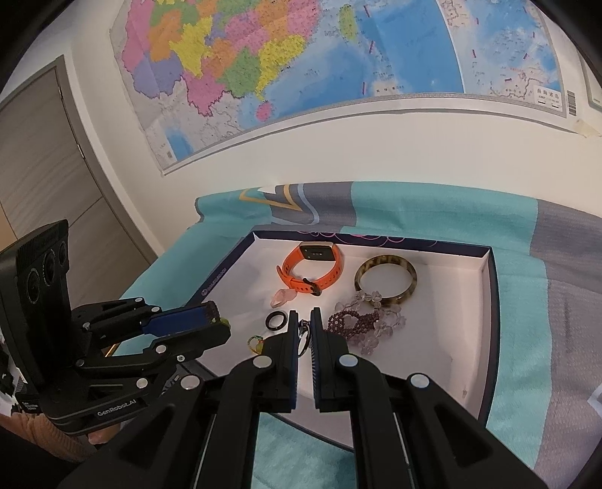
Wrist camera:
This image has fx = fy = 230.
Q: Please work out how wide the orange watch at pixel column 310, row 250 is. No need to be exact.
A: 66 mm
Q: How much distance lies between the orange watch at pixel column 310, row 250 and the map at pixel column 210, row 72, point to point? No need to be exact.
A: 355 mm
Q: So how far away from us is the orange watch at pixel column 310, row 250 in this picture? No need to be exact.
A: 262 mm
